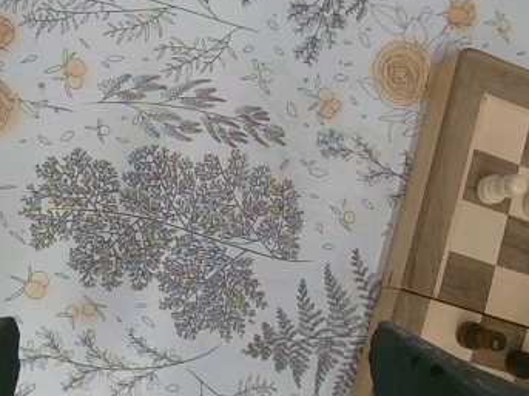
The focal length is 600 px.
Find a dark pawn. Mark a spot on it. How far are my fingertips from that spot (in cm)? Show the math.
Where the fingertips would meet: pixel (190, 331), depth ≈ 14.9 cm
Dark pawn: pixel (475, 336), depth ≈ 33.1 cm
Forward = object depth − fingertip depth = 33.1 − 14.9 = 18.2 cm
Right of the fingertips ≈ 15.6 cm
Down from the fingertips ≈ 2.7 cm
Distance = √(forward² + right² + down²) = √(18.2² + 15.6² + 2.7²) = 24.1 cm
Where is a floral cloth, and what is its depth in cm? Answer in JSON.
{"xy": [108, 113], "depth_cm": 32.6}
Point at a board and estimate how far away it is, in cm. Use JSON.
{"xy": [461, 255], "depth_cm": 33.6}
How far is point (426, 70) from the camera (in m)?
0.36
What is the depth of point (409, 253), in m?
0.33
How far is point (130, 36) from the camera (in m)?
0.33
